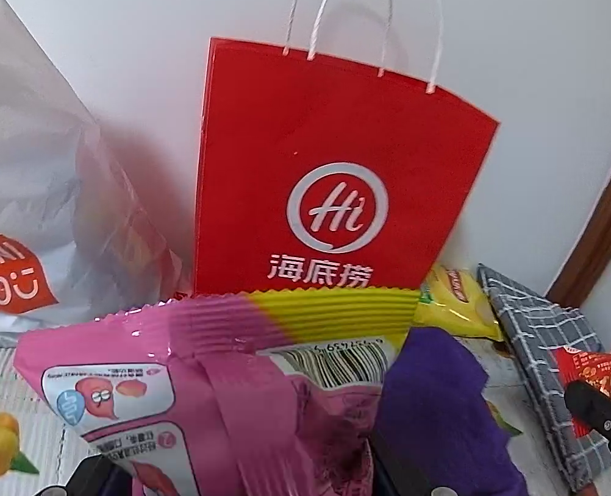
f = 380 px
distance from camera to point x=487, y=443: 29.5 cm.
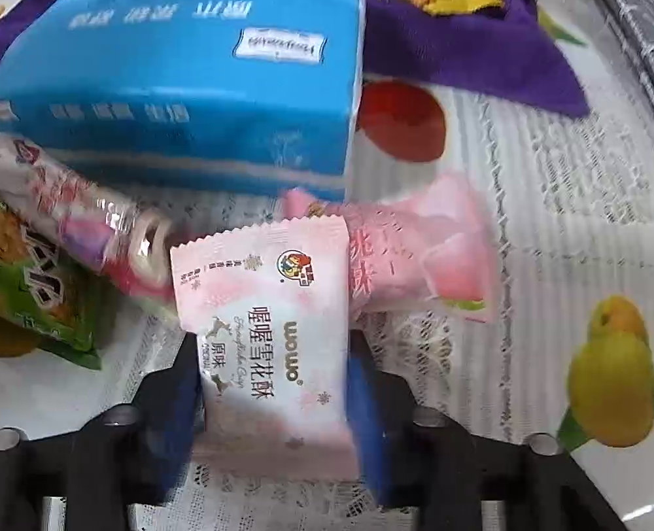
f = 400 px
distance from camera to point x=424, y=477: 6.8 cm.
